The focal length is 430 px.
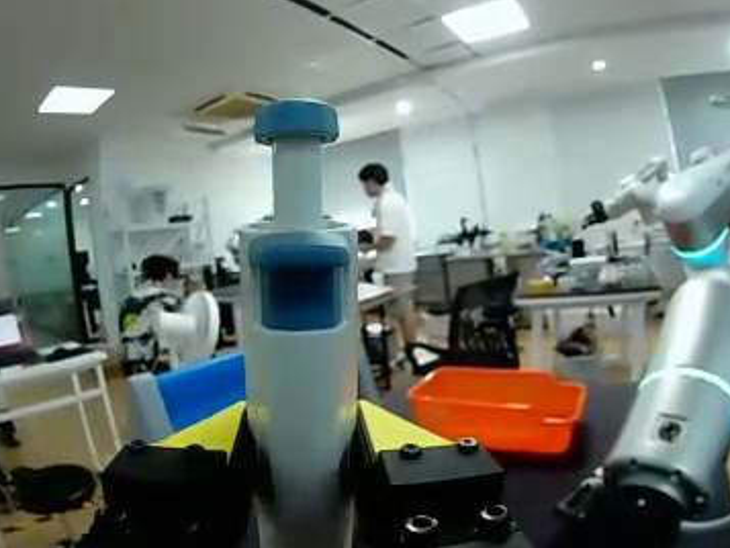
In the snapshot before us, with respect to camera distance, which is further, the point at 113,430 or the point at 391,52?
the point at 391,52

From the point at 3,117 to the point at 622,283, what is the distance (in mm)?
4874

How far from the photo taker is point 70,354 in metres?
1.573

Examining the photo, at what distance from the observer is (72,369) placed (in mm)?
1434

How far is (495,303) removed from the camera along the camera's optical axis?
7.378 feet

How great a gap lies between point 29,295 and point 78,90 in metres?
3.166

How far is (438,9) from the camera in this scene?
2.689m

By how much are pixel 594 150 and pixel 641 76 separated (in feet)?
3.649

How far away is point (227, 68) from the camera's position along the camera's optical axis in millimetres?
3235

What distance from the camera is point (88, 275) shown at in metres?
5.078

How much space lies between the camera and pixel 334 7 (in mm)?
2525

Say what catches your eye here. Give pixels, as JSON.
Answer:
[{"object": "pipette", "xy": [299, 409]}]

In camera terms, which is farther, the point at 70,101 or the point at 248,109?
the point at 248,109

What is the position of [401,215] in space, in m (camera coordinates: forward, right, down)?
(3.410, 0.296, -0.455)

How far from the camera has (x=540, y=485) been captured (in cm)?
53.0

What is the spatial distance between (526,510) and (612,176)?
4.988 metres

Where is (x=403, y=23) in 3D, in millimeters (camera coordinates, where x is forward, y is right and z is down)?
(2887, 353, -1870)

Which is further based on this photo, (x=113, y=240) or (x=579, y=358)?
(x=113, y=240)
